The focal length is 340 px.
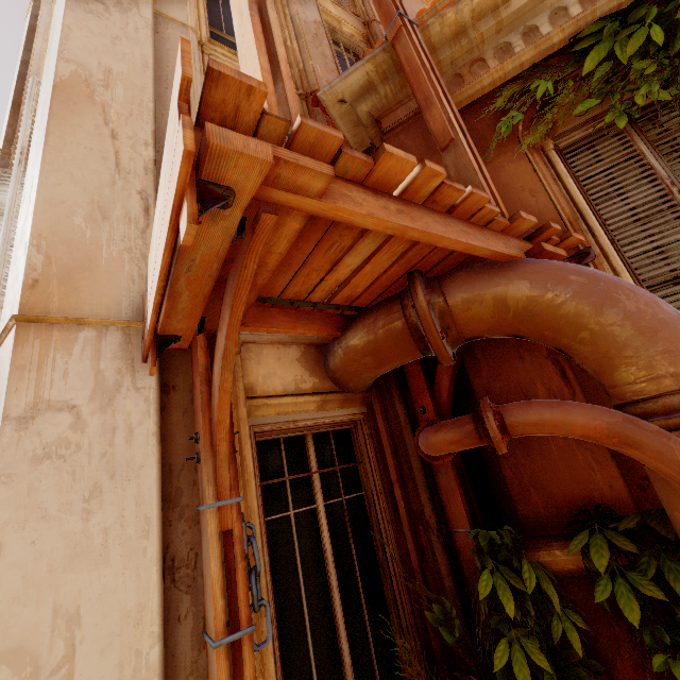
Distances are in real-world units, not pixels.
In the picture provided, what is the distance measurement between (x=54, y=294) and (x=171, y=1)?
415 centimetres

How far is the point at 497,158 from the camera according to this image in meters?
3.28

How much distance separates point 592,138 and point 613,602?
369 centimetres

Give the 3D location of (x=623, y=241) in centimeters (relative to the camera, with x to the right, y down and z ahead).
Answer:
(240, -83, 288)

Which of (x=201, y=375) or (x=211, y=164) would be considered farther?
(x=201, y=375)

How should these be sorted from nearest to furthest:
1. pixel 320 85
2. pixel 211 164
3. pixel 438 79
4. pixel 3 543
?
pixel 211 164
pixel 3 543
pixel 438 79
pixel 320 85

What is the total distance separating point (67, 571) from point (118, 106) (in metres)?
3.26

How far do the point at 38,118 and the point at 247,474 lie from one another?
3.25m

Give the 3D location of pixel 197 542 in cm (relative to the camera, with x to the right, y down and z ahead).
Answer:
(-82, 116, 194)

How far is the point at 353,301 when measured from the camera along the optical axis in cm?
263

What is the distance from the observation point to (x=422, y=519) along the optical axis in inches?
114

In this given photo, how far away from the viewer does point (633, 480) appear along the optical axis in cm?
229

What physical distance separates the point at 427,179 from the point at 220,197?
994mm

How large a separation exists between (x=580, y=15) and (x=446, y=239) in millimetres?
3137

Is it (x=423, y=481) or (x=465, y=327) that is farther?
(x=423, y=481)

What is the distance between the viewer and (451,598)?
2648mm

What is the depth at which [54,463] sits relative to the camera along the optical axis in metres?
1.68

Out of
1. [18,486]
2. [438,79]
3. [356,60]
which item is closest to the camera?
[18,486]

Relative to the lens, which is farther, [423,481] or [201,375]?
[423,481]

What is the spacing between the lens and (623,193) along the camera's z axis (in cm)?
309

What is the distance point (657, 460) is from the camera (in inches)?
51.4

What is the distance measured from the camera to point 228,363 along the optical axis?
1.79m

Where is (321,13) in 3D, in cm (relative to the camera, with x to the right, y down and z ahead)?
(-35, -614, 639)
